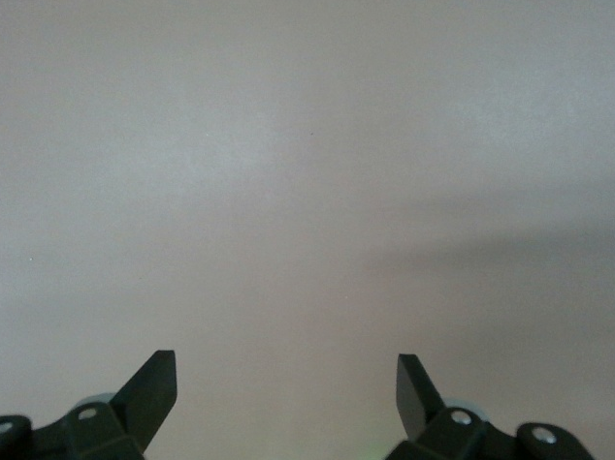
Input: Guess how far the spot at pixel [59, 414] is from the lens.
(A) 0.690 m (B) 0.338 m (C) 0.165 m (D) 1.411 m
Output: A
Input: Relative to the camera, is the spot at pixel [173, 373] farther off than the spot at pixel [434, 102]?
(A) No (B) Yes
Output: A
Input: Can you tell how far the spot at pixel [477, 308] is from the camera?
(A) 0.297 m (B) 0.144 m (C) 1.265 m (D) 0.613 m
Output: D
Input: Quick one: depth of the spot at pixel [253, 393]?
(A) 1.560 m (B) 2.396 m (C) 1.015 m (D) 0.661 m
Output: D
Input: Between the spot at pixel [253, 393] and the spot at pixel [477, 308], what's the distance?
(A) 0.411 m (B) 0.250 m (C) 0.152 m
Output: A
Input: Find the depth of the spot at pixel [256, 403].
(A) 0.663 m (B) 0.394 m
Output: A
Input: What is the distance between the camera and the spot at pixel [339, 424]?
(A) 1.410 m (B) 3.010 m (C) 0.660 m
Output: C
